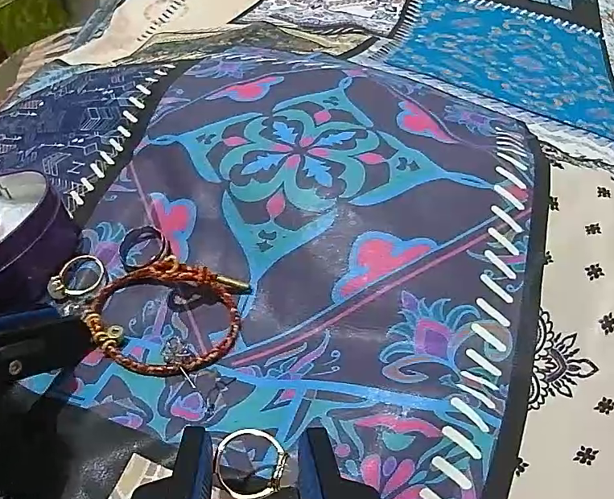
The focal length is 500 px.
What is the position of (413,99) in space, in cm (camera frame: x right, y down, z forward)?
(5.7, -8.1, 25.4)

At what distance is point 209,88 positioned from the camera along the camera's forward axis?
26.2cm

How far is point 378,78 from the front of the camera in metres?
0.276

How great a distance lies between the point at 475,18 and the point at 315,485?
54.0 centimetres

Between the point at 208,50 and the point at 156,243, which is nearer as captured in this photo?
the point at 156,243

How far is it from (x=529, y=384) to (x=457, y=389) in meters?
0.026

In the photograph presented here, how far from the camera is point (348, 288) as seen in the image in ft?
0.595

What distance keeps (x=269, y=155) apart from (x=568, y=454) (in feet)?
0.539

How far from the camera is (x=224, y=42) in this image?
0.342m

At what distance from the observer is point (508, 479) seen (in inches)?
4.55

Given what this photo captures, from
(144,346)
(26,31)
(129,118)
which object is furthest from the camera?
(26,31)

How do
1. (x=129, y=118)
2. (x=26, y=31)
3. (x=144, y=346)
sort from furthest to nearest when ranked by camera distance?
1. (x=26, y=31)
2. (x=129, y=118)
3. (x=144, y=346)

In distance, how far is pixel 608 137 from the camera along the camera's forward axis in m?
0.324

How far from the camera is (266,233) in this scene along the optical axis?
0.650 ft

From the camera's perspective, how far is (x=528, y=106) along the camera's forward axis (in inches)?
13.64

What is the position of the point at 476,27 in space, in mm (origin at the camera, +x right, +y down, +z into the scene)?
(187, -244, 481)

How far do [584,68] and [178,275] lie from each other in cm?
46.2

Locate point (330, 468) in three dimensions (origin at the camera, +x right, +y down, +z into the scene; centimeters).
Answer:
(0.6, 4.5, 9.6)

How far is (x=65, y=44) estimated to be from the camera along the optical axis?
962 millimetres

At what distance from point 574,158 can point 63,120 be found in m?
0.296

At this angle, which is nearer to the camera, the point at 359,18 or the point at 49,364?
the point at 49,364

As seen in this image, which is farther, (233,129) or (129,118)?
(129,118)

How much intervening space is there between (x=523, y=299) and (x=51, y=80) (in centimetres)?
42.9
